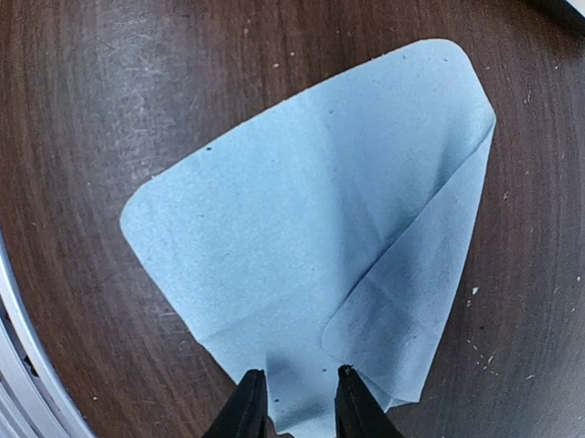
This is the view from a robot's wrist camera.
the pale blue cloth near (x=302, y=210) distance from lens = 10 cm
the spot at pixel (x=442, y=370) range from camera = 12 cm
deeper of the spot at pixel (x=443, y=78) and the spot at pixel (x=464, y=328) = the spot at pixel (x=464, y=328)
